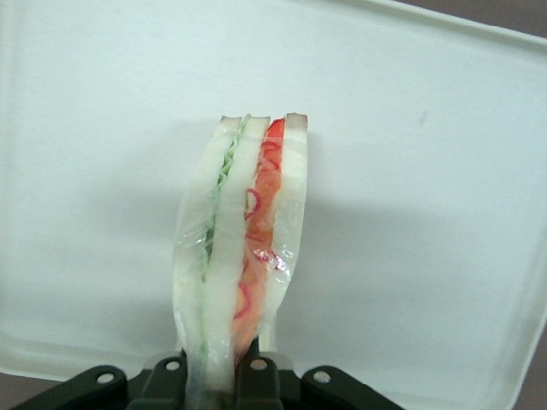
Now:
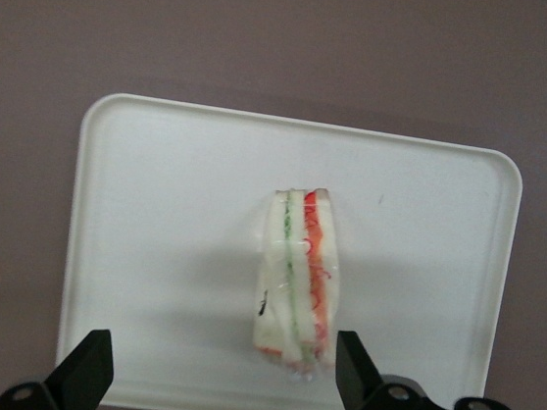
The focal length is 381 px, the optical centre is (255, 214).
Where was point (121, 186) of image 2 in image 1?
[43, 74]
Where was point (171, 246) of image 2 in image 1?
[119, 168]
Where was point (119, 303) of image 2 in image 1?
[46, 245]
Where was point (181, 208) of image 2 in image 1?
[135, 113]
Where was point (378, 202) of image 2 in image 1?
[419, 121]
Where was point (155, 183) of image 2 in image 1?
[95, 73]
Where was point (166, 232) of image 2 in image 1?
[112, 148]
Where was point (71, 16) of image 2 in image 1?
out of view
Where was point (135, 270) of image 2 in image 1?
[69, 200]
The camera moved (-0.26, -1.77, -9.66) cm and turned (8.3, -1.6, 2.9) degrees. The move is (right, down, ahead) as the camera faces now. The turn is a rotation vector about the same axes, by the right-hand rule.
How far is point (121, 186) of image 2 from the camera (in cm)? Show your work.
Match in image 1: (43, 74)
Lens distortion: small
Corrected for the turn = (43, 74) rotated by (-8.3, 1.6, -2.9) degrees = (59, 145)
Shift in x = 59 − 121 = -62 px
Pixels from centre = 59 − 255 = -196 px
Depth = (focal length × move right − pixels from centre × move ahead) ÷ shift = (381 × (-0.26) − (-196) × (-9.66)) ÷ (-62) = (-99.06 − 1893.36) ÷ (-62) = -1992.42 ÷ (-62) = 32.1 cm
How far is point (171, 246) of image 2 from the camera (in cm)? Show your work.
Match in image 1: (119, 168)
Lens distortion: small
Corrected for the turn = (119, 168) rotated by (-8.3, 1.6, -2.9) degrees = (131, 230)
Shift in x = 131 − 171 = -40 px
Pixels from centre = 131 − 255 = -124 px
Depth = (focal length × move right − pixels from centre × move ahead) ÷ shift = (381 × (-0.26) − (-124) × (-9.66)) ÷ (-40) = (-99.06 − 1197.84) ÷ (-40) = -1296.9 ÷ (-40) = 32.4 cm
